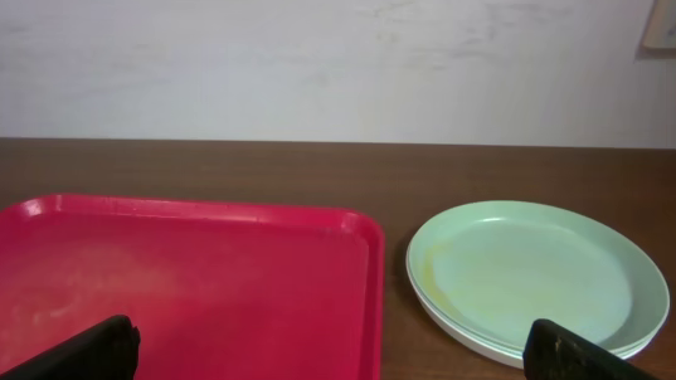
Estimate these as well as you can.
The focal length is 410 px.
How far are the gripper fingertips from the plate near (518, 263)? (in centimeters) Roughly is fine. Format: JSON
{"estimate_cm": 31}

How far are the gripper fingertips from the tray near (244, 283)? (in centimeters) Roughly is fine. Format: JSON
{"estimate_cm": 27}

